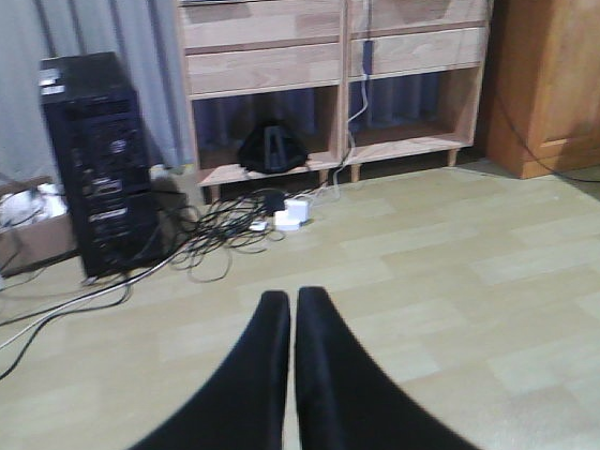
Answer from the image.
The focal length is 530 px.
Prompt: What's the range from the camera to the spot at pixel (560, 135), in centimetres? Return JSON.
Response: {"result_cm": 209.4}

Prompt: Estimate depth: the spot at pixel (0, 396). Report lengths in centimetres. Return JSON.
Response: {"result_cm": 129.7}

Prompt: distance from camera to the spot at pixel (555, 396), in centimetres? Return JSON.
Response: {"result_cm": 126.2}

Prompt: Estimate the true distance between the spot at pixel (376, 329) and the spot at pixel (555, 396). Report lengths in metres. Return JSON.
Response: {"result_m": 0.439}

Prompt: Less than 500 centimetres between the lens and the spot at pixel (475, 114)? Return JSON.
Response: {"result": true}

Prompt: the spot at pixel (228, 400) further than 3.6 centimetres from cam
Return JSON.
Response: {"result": true}

